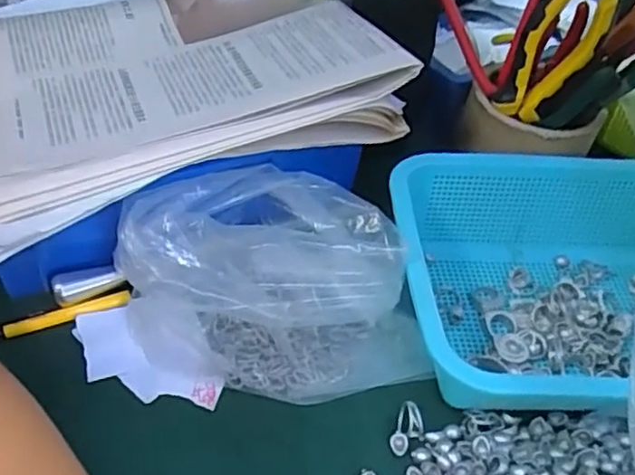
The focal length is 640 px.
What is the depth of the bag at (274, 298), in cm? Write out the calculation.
Endpoints: (115, 265), (403, 265)
Actual span: about 18.6 cm
Apparent span = 403 - 115 = 288 px
Distance = focal length * actual span / apparent span = 640 * 18.6 / 288 = 41.3 cm
